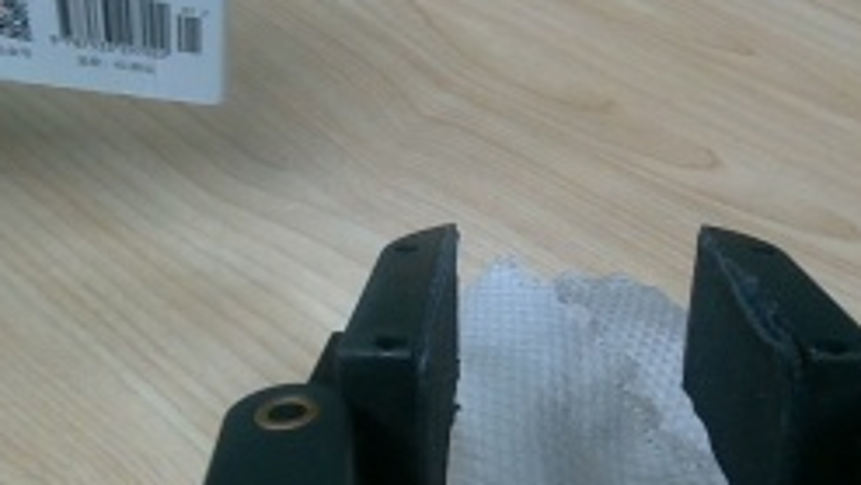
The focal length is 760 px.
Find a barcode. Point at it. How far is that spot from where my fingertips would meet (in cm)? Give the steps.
Where the fingertips would meet: at (560, 301), depth ~ 11.2 cm
Barcode: at (109, 22), depth ~ 18.2 cm
Forward = object depth - fingertip depth = 18.2 - 11.2 = 7.0 cm
Right of the fingertips ~ -10.3 cm
Down from the fingertips ~ -6.3 cm
Distance = sqrt(forward**2 + right**2 + down**2) = sqrt(7.0**2 + (-10.3)**2 + (-6.3)**2) = 14.0 cm
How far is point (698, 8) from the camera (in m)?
0.31
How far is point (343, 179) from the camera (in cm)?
24.2
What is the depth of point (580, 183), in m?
0.24
